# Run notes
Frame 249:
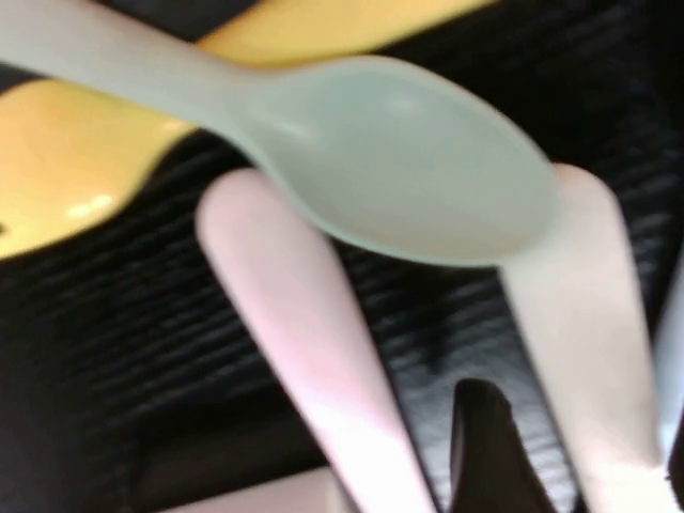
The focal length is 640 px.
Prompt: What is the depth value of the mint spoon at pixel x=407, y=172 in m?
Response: 0.118 m.

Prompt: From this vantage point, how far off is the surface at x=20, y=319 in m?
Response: 0.135 m.

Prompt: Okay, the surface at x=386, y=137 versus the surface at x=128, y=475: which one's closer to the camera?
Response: The surface at x=386, y=137.

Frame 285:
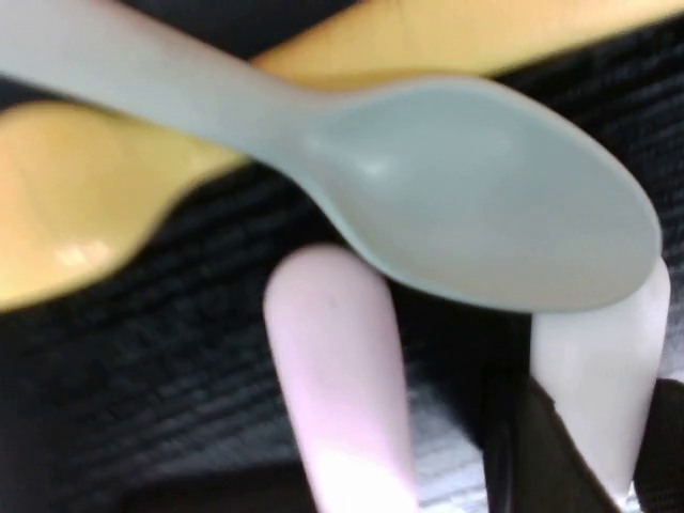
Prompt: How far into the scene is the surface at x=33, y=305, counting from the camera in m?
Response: 0.117 m.

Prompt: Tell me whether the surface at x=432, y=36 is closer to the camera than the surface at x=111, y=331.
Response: Yes.

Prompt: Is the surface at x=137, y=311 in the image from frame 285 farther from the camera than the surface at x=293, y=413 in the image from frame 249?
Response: No.

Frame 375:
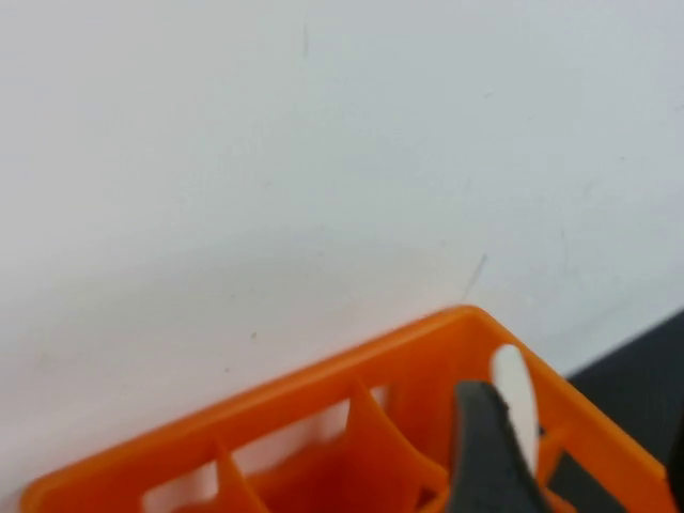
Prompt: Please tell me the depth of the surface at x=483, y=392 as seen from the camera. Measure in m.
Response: 0.105 m.

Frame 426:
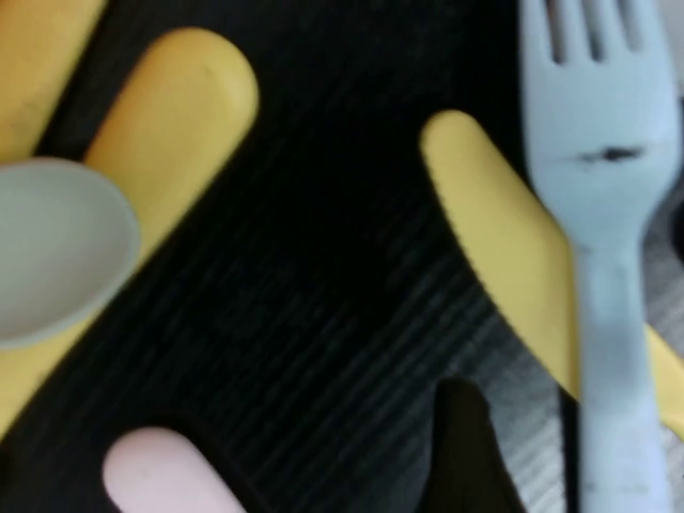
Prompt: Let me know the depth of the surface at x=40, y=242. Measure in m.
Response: 0.131 m.

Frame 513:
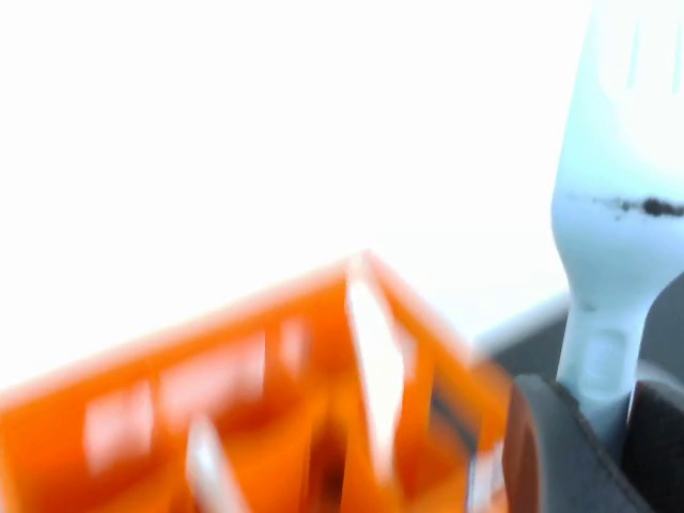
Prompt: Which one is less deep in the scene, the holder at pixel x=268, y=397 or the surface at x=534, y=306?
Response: The holder at pixel x=268, y=397.

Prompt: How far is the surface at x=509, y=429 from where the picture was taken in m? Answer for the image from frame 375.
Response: 0.094 m.

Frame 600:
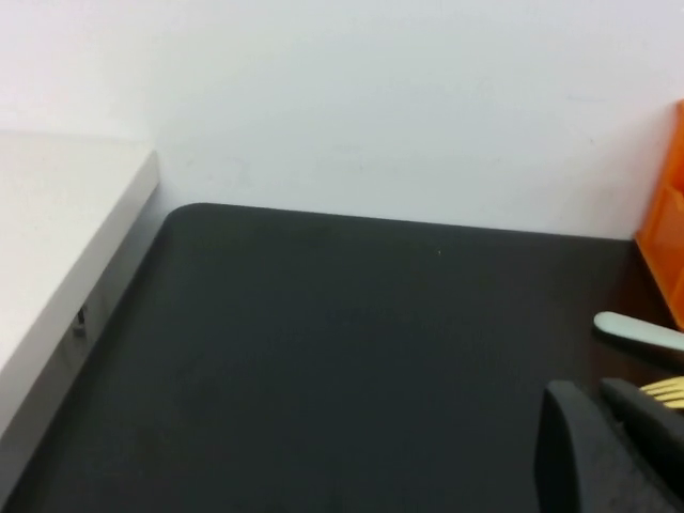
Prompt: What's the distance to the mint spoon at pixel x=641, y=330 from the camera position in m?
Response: 0.445 m.

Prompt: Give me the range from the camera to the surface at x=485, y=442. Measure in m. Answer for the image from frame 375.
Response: 0.088 m.

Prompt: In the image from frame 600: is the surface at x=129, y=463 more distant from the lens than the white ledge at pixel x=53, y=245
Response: No.

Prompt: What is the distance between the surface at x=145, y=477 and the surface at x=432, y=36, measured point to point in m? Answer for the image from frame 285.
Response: 0.098 m.

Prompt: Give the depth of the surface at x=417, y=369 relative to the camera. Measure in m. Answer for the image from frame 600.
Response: 0.406 m.

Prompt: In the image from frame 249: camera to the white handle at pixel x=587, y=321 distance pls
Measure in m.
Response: 0.124 m.

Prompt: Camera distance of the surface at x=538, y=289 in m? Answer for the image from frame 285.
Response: 0.122 m.

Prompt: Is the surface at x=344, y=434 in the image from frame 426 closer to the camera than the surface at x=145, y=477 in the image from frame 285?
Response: Yes.

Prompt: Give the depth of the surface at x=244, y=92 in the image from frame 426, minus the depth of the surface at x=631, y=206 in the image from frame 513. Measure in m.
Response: 0.027 m.

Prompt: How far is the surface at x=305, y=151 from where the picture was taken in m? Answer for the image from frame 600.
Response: 0.535 m.

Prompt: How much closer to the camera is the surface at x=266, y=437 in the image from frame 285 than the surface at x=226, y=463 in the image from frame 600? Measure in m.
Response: 0.215 m.

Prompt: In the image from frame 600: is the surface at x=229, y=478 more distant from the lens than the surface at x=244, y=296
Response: No.

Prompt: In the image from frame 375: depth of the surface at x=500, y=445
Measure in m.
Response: 0.087 m.

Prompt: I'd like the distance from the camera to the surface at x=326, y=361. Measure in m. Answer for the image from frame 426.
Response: 0.140 m.

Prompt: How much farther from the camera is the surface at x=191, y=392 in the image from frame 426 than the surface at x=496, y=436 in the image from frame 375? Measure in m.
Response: 0.053 m.

